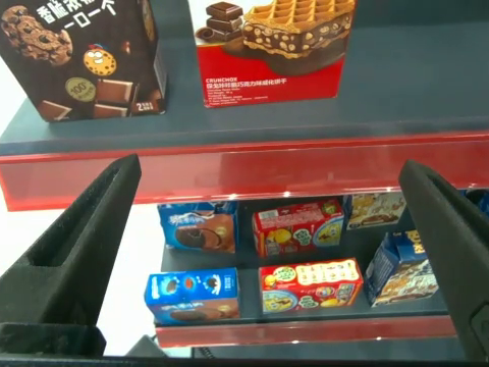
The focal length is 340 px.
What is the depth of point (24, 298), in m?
0.069
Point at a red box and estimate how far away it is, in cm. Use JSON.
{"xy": [310, 284], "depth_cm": 47.6}
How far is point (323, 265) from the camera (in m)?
0.494
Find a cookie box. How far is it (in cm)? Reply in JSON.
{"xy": [76, 47], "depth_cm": 19.9}
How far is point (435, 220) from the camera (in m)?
0.102
